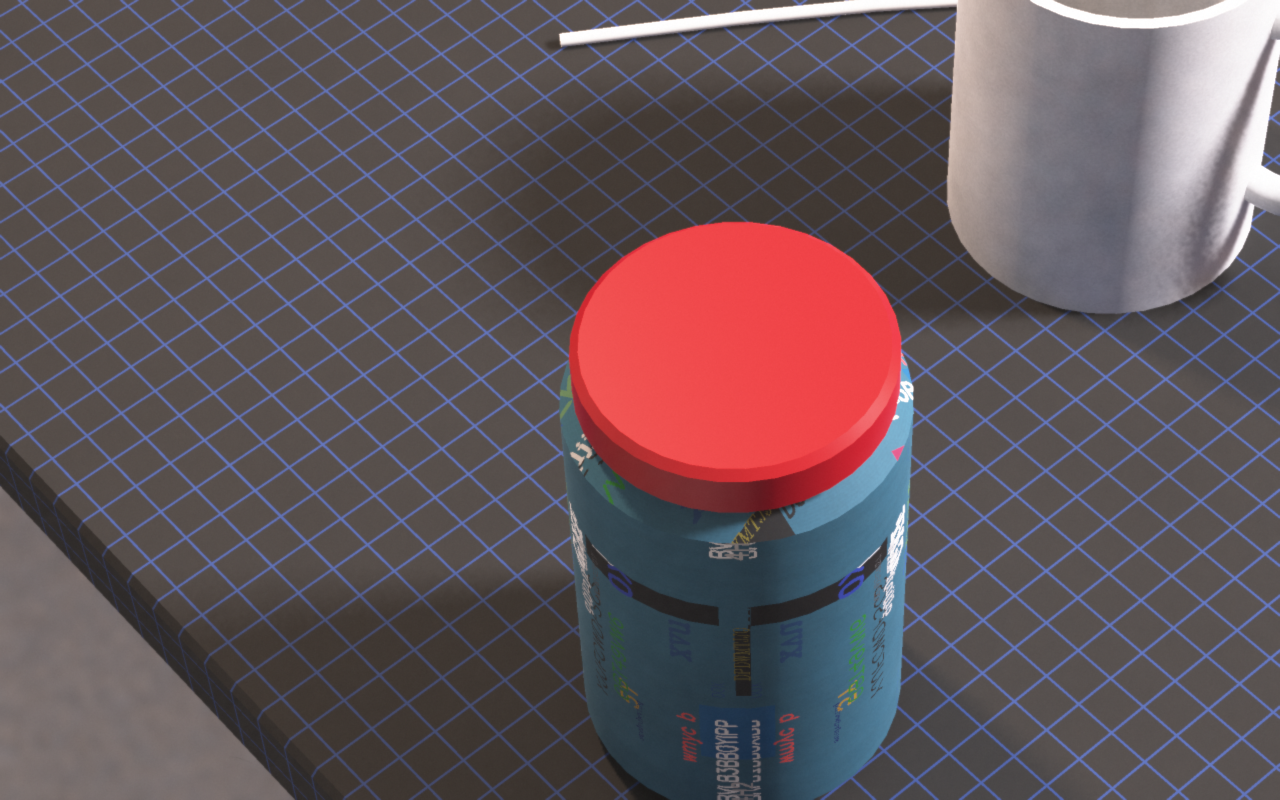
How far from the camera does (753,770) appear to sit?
2.572ft

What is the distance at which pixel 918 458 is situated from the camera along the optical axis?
87.1 centimetres

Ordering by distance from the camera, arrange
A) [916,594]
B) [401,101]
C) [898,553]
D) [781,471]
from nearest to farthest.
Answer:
[781,471]
[898,553]
[916,594]
[401,101]

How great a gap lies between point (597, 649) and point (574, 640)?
2.43 inches

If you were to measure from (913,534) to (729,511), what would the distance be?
158mm

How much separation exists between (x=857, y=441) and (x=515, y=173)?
0.26 metres

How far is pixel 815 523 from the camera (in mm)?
712

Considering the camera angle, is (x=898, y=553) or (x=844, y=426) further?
(x=898, y=553)

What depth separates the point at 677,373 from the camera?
71.4cm

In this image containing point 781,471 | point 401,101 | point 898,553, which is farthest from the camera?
point 401,101

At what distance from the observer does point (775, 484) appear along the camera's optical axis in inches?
27.56

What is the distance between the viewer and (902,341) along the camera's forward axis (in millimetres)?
895

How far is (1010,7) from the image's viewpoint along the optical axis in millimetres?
825

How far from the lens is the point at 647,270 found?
28.81 inches

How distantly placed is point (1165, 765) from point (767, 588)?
0.14 meters

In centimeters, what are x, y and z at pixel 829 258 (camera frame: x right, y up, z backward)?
(4.2, 3.1, -73.2)

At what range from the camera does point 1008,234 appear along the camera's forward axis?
889 millimetres

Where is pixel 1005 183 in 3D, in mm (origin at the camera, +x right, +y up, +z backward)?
(97, 57, -875)

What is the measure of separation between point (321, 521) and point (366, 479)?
0.02 meters

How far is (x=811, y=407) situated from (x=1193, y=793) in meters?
0.17

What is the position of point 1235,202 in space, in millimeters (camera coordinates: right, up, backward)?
(159, 53, -884)

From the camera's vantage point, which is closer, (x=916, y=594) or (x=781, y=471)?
(x=781, y=471)
